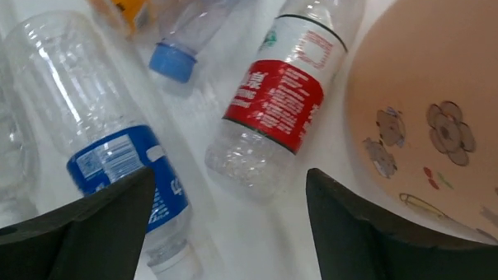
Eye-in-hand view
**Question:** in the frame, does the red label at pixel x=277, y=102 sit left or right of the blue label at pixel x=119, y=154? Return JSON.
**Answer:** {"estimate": "right"}

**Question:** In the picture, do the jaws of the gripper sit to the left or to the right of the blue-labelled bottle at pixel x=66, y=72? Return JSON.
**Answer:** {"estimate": "right"}

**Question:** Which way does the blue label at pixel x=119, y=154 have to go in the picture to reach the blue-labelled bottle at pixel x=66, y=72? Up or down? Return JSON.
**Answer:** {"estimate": "up"}

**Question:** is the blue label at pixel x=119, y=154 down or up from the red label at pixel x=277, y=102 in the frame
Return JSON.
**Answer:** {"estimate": "down"}

